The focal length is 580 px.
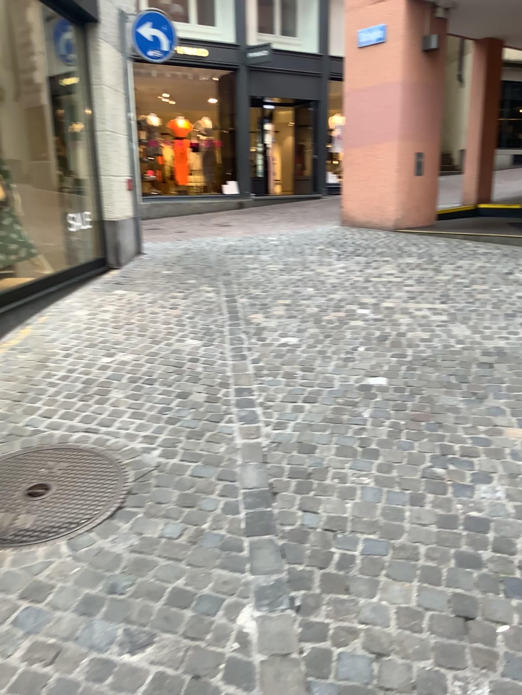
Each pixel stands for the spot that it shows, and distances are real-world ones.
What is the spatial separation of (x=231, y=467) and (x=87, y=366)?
4.84 ft

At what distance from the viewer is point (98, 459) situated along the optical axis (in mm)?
2695

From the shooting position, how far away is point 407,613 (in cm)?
179

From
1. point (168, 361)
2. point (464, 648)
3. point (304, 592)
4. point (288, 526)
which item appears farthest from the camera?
point (168, 361)

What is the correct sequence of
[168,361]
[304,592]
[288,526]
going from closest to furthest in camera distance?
1. [304,592]
2. [288,526]
3. [168,361]

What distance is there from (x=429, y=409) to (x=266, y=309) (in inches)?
80.6

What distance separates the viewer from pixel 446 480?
2.43m

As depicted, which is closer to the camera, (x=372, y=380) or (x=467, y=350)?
(x=372, y=380)

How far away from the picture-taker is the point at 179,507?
2342 mm

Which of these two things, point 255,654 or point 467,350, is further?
point 467,350

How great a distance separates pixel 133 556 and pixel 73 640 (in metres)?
0.38

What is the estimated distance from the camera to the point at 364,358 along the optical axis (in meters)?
3.73

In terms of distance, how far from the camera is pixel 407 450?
2.67m

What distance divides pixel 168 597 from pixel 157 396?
59.8 inches

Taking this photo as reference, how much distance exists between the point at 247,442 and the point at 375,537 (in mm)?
872

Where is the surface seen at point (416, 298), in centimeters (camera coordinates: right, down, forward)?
(131, -35, 483)

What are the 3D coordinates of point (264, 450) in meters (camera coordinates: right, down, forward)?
(0.02, 0.53, 2.74)

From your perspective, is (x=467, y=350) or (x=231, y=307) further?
(x=231, y=307)

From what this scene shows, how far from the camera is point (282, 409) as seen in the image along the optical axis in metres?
3.13

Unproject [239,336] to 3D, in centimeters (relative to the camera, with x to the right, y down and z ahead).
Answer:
(-15, -2, 421)

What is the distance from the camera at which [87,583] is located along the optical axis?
1938 mm

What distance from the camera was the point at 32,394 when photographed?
10.9ft

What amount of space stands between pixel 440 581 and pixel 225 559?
0.73 metres
